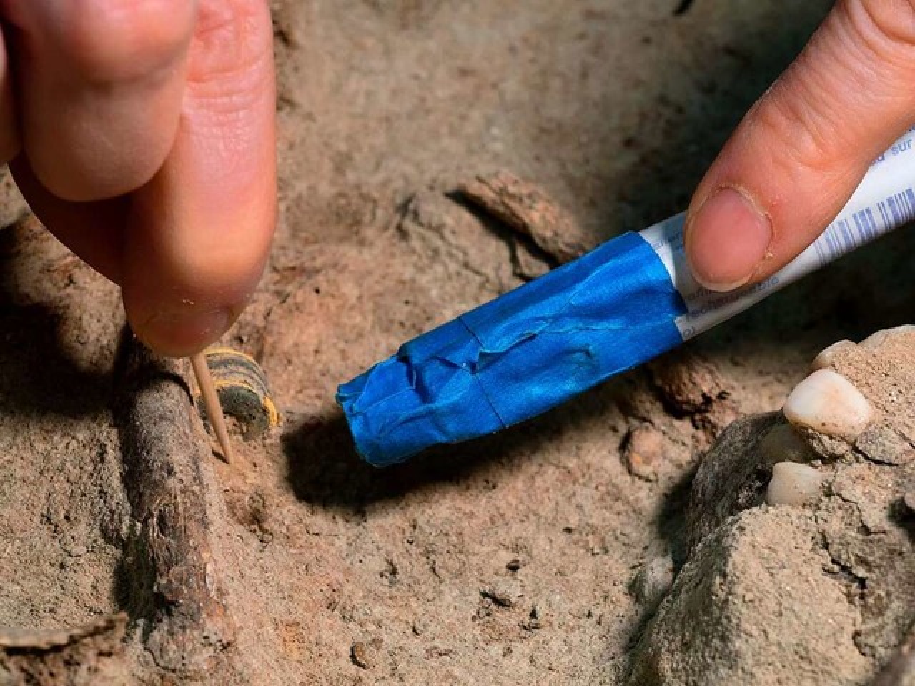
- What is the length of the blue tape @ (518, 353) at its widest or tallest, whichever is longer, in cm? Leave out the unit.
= 5
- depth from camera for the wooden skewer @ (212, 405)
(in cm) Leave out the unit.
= 24
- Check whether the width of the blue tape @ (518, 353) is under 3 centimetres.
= Yes
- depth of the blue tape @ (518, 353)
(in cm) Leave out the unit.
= 24
